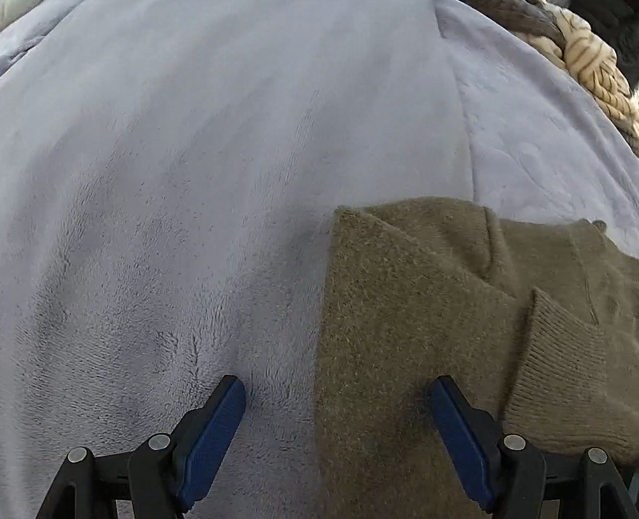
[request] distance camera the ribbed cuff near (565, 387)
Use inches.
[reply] 4.6 in
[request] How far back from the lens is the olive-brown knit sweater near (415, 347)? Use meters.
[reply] 0.119 m
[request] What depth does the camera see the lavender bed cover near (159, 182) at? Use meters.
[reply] 0.148 m
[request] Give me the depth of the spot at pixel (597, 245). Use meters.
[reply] 0.163 m
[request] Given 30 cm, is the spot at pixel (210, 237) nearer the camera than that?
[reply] yes
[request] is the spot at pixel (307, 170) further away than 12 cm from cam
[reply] yes
